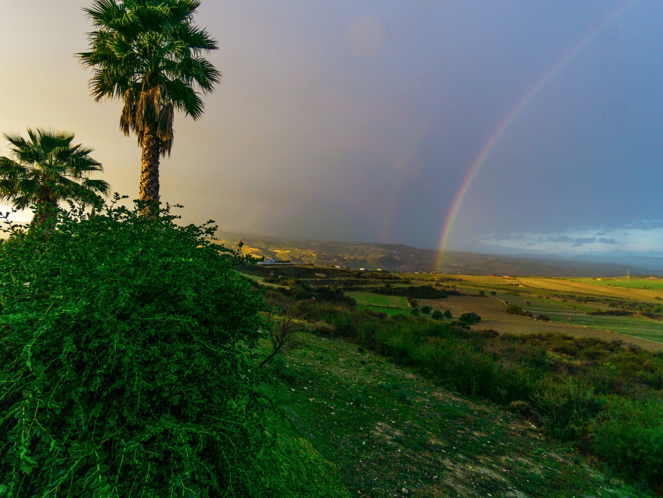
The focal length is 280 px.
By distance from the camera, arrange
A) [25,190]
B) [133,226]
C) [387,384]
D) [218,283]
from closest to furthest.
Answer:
[218,283] → [133,226] → [387,384] → [25,190]

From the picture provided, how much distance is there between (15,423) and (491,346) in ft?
66.2

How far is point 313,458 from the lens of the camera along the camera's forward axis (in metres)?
3.73

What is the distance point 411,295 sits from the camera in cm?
5132

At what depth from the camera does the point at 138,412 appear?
1697mm

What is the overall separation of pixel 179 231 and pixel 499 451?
25.3 feet

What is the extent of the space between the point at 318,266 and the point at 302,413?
70.7 metres

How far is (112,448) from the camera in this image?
151 centimetres

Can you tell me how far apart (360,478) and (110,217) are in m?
4.77

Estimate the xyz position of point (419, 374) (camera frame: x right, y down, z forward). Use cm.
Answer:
(380, 547, 1227)

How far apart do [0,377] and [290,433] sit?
3556 mm

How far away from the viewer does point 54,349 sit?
148 centimetres

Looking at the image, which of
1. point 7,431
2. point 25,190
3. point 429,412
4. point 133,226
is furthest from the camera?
point 25,190

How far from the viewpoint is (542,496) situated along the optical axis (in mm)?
4968

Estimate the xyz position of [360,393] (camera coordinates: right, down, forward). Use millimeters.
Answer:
(763, 3958, 7621)

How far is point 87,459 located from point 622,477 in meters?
9.60

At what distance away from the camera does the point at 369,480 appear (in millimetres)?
4165

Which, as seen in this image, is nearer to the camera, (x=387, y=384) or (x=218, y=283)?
(x=218, y=283)

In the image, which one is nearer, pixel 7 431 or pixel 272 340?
pixel 7 431

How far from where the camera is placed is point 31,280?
1.80 meters

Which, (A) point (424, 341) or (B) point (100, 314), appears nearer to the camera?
(B) point (100, 314)

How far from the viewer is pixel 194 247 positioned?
118 inches

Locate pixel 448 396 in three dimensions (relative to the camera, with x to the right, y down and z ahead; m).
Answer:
(3.95, 5.05, 9.66)
